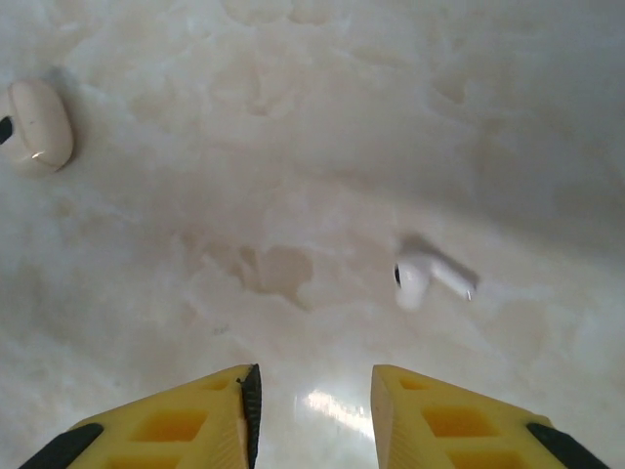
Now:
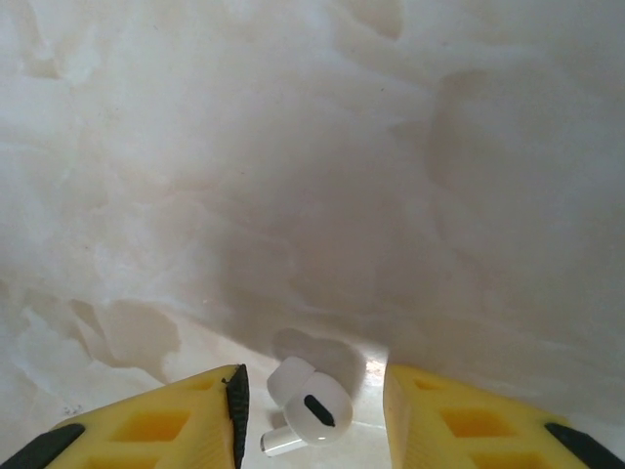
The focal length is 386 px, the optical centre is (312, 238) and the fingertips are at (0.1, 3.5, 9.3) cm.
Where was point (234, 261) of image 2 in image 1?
[359, 219]
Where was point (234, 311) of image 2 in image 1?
[355, 250]
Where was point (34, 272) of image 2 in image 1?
[218, 229]
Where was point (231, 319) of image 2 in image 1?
[353, 255]
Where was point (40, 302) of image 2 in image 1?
[217, 250]
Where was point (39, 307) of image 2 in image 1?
[215, 253]
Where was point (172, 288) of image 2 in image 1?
[315, 237]
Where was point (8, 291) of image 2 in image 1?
[194, 242]
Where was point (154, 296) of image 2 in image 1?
[302, 243]
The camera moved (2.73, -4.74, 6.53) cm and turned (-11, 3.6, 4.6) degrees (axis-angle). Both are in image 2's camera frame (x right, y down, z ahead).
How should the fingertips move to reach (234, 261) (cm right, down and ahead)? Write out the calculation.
Same point in image 1: (359, 219)
Lens distortion: small
Without the rotation = (359, 219) rotated by (11, -3.6, -4.6) degrees = (331, 141)
Shift in y = 141 - 261 = -120 px
Pixels from centre = 141 - 238 = -97 px
Depth = (focal length × move down - pixels from centre × move ahead) / shift = (386 × (-4.74) - (-97) × 6.53) / (-120) = (-1829.64 - (-633.41)) / (-120) = -1196.23 / (-120) = 10.0 cm
Right of the camera = (x - centre x) × depth / focal length = (234 - 312) × 10.0 / 386 = -2.0 cm
Down from the camera = (y - centre y) × depth / focal length = (261 - 238) × 10.0 / 386 = 0.6 cm
Offset = (right, down, depth) - fingertips = (-2.0, 0.6, 10.0) - (0.1, 3.5, 9.3) = (-2.1, -2.9, 0.7) cm
Would the fingertips close on that exact spot? no
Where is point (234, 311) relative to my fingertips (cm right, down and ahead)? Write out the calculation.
Same point in image 1: (355, 250)
Lens distortion: small
Without the rotation = (355, 250) rotated by (11, -3.6, -4.6) degrees = (329, 173)
Shift in y = 173 - 311 = -138 px
Pixels from centre = 173 - 238 = -65 px
Depth = (focal length × move down - pixels from centre × move ahead) / shift = (386 × (-4.74) - (-65) × 6.53) / (-138) = (-1829.64 - (-424.45)) / (-138) = -1405.19 / (-138) = 10.2 cm
Right of the camera = (x - centre x) × depth / focal length = (234 - 312) × 10.2 / 386 = -2.1 cm
Down from the camera = (y - centre y) × depth / focal length = (311 - 238) × 10.2 / 386 = 1.9 cm
Offset = (right, down, depth) - fingertips = (-2.1, 1.9, 10.2) - (0.1, 3.5, 9.3) = (-2.2, -1.6, 0.9) cm
Would the fingertips close on that exact spot? maybe
